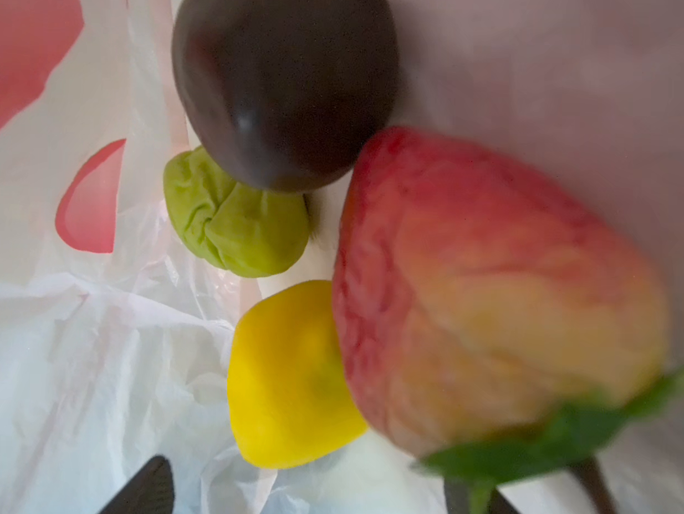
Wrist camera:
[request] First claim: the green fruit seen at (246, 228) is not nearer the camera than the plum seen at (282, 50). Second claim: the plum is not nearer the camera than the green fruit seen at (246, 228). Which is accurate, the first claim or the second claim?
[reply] the first claim
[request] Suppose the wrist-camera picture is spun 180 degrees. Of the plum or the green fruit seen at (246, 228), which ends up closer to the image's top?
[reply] the green fruit
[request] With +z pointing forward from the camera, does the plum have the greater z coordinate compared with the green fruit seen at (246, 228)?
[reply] no
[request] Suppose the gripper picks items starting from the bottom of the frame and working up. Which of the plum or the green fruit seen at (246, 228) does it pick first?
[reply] the green fruit
